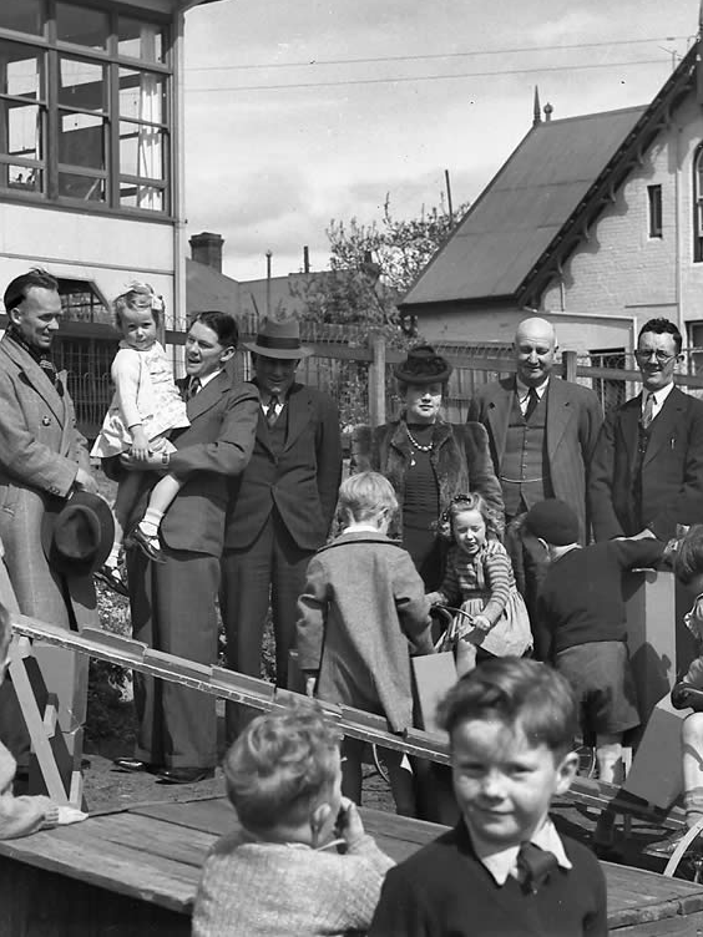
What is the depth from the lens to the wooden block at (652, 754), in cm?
578.9
